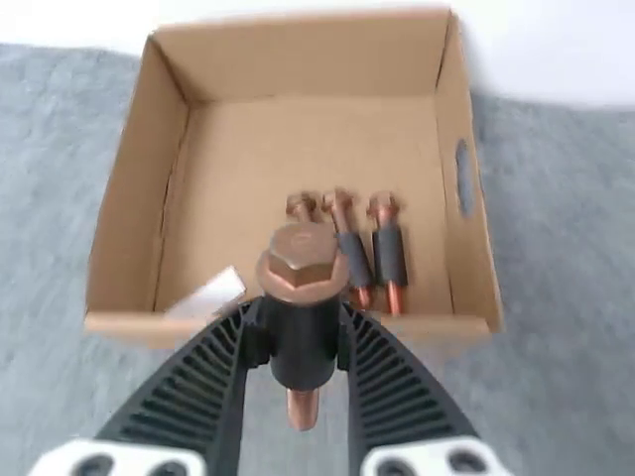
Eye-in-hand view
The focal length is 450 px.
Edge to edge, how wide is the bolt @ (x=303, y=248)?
Roughly 1.6 centimeters.
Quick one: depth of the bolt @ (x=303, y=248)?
The depth is 11.0 centimeters.
